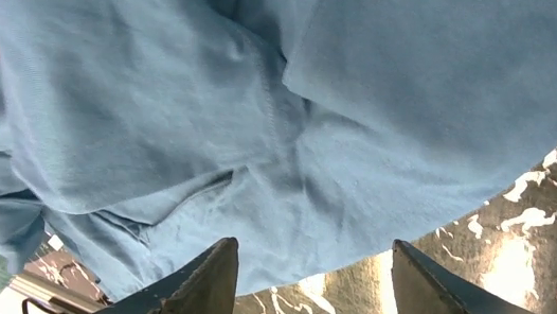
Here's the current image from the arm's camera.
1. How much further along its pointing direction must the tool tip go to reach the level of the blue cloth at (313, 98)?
6.1 cm
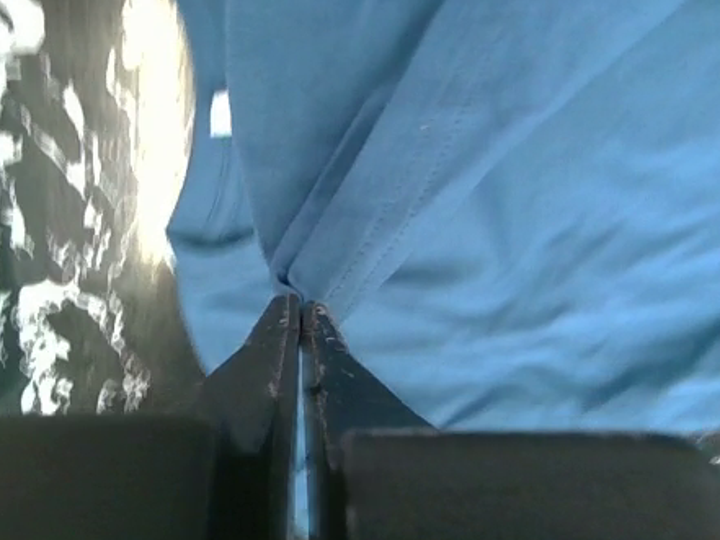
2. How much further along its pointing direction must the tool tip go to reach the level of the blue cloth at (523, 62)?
12.9 cm
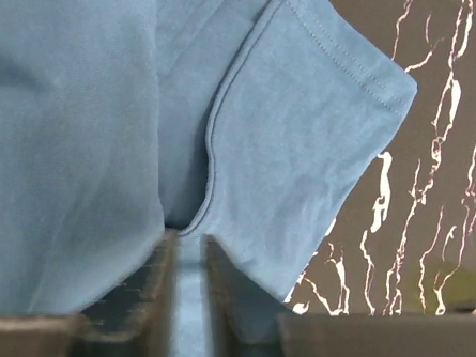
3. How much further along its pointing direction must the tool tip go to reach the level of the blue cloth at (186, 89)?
7.8 cm
